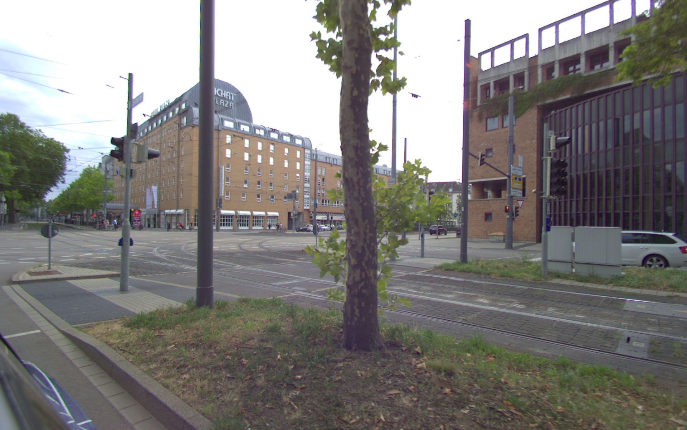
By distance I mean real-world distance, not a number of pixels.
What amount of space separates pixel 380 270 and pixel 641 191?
24036 mm

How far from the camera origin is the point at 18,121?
199ft

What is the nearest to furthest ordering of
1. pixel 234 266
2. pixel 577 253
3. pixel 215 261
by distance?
pixel 577 253, pixel 234 266, pixel 215 261

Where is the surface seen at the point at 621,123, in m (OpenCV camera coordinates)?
(23.56, -7.29, 29.66)

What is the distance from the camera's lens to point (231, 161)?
72682 mm

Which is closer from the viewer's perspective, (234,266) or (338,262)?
(234,266)

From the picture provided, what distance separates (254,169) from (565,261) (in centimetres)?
7134

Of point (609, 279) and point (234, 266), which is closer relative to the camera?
point (609, 279)

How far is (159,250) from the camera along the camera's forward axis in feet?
64.9

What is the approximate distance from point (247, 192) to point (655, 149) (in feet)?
215

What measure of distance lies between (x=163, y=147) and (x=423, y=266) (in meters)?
79.2

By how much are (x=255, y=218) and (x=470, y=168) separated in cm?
5086

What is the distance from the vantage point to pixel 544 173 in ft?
35.1

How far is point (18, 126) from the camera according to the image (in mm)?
60671

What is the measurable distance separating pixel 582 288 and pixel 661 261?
20.6 ft

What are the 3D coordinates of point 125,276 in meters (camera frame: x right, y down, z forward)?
(-5.93, 1.70, 9.94)

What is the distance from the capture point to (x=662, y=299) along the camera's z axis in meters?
7.87

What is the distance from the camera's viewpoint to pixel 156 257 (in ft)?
52.5

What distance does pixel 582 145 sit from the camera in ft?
96.2

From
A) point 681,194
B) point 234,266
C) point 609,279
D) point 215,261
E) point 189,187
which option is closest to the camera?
point 609,279

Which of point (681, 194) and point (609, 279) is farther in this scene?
point (681, 194)

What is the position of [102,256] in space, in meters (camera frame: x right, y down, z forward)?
(-10.53, 1.86, 15.96)

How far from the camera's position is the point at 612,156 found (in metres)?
27.0
